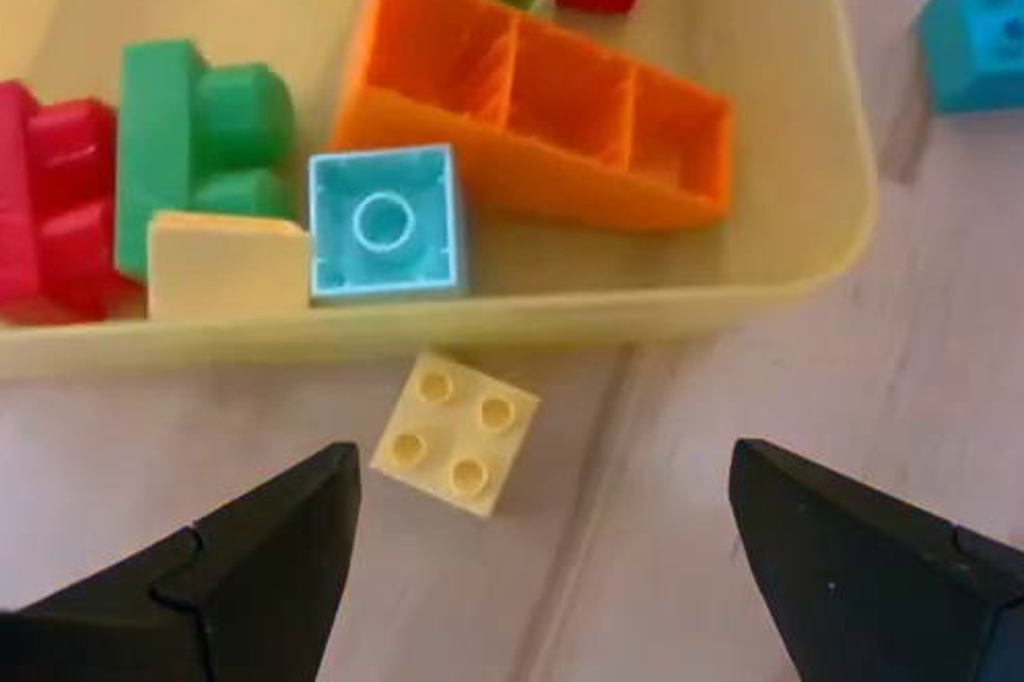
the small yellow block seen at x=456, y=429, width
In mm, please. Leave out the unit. 31
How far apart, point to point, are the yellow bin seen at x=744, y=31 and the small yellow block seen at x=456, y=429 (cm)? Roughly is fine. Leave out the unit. 14
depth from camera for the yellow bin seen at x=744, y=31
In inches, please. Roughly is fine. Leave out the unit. 8
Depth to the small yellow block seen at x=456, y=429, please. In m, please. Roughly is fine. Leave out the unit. 0.16
